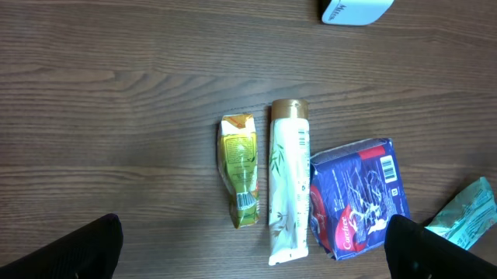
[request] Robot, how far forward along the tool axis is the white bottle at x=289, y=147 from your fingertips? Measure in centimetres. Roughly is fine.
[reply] around 20 centimetres
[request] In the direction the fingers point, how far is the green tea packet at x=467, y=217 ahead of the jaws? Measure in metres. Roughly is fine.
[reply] around 0.21 metres
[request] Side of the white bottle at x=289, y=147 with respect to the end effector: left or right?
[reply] right
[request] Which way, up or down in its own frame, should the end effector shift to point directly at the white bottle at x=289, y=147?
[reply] down
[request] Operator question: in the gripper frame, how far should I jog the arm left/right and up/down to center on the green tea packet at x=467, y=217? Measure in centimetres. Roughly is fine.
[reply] 32 centimetres to the right, 19 centimetres down
